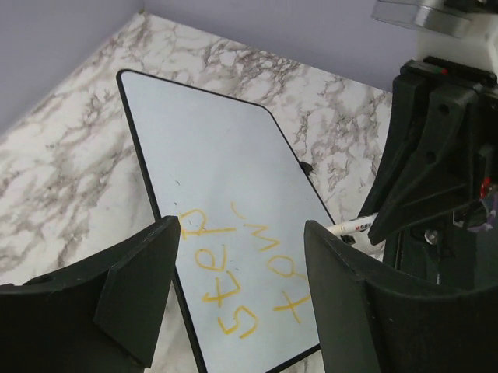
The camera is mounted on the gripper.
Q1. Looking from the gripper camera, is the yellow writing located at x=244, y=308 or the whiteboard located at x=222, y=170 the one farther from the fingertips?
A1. The whiteboard.

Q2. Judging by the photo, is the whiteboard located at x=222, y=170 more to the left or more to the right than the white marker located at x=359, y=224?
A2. Left.

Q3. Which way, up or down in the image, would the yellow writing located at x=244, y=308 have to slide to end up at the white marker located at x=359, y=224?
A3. Up.

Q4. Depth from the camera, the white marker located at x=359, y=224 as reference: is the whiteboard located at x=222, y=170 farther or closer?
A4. Farther.

